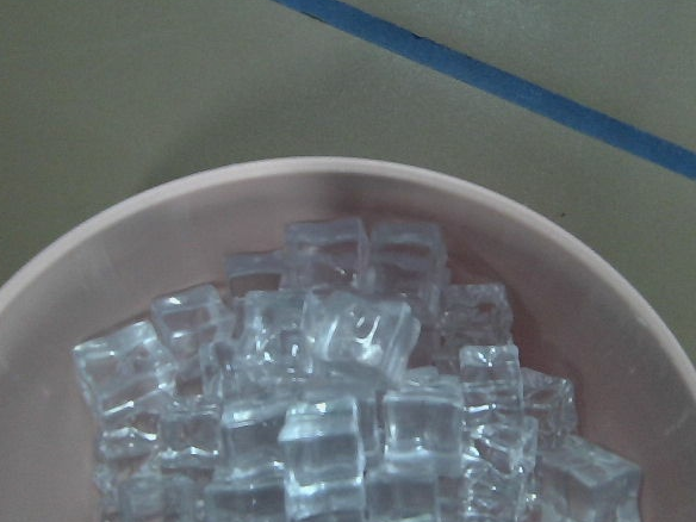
> What's the camera's distance to the surface at (689, 259)?
It's roughly 22cm from the lens.
> Report the depth value at the surface at (538, 437).
17cm, roughly.
> Guess how far the surface at (403, 123) is from the lens.
22cm.
> Need to know the nearer one: the surface at (155, 243) or the surface at (519, 374).
The surface at (155, 243) is closer to the camera.
> Compute the depth of the surface at (28, 373) in camera coordinates.
15cm from the camera.
> What's the distance to the surface at (395, 234) from the camera position?
That's 16cm.
